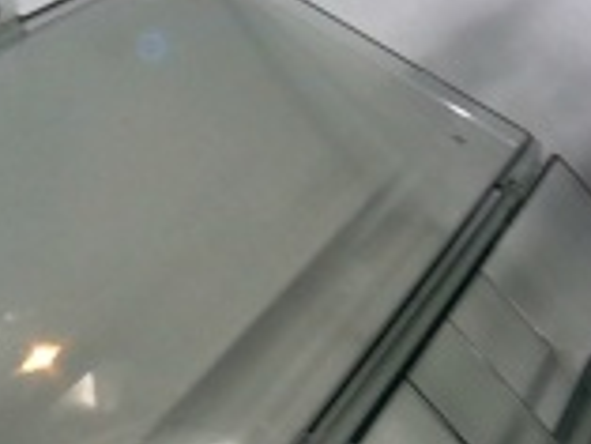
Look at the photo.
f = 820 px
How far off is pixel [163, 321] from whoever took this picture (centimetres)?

~20 cm.

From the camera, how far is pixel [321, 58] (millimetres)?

~288 mm.

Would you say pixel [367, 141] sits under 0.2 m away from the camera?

No.

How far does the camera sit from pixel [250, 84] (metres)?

~0.26 m.

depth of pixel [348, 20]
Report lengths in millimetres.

~308 mm.

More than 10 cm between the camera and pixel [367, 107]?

Yes.

